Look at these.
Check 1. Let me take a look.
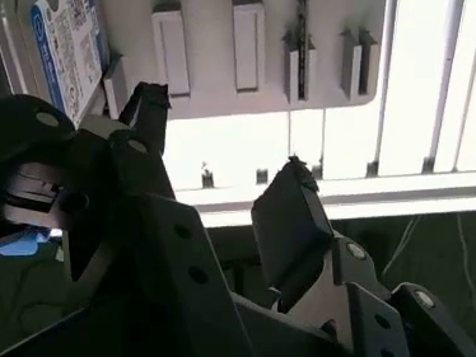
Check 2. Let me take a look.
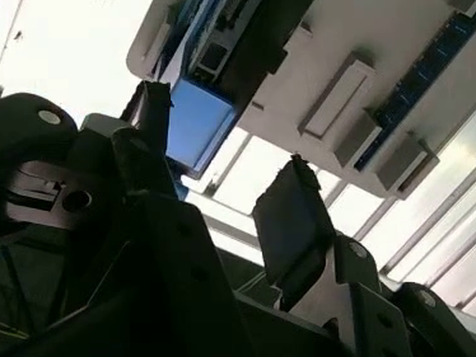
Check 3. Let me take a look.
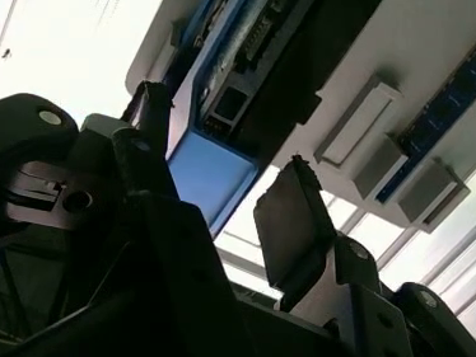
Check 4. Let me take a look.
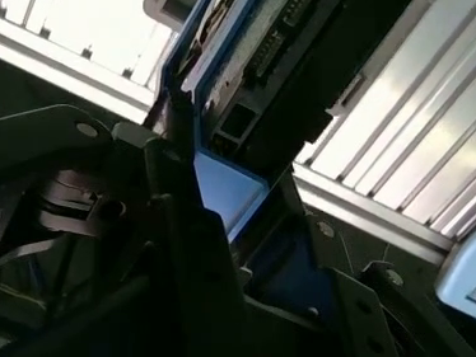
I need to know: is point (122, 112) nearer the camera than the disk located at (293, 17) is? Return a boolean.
False
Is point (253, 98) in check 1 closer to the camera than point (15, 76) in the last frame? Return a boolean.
True
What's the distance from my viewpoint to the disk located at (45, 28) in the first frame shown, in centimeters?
Approximately 19.3 centimetres
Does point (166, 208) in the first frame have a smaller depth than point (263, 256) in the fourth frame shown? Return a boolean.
True
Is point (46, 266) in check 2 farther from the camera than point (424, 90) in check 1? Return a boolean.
True
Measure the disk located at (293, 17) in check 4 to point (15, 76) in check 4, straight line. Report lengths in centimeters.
Approximately 129.7 centimetres
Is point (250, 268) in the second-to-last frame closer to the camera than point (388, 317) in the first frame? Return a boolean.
False
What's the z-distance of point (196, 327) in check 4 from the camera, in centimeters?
Approximately 7.0 centimetres
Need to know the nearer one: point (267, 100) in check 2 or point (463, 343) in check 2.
Point (463, 343) in check 2
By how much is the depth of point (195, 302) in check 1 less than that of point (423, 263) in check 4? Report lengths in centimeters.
52.3 centimetres
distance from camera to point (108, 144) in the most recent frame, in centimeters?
Approximately 10.6 centimetres
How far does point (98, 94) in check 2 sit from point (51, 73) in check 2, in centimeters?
Approximately 3.2 centimetres
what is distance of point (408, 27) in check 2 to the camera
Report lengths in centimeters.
Approximately 30.2 centimetres
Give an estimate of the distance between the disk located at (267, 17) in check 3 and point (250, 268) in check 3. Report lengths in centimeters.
Approximately 25.9 centimetres
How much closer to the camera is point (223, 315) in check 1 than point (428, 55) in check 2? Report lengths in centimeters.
23.0 centimetres
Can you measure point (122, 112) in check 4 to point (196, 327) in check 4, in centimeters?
Approximately 41.5 centimetres
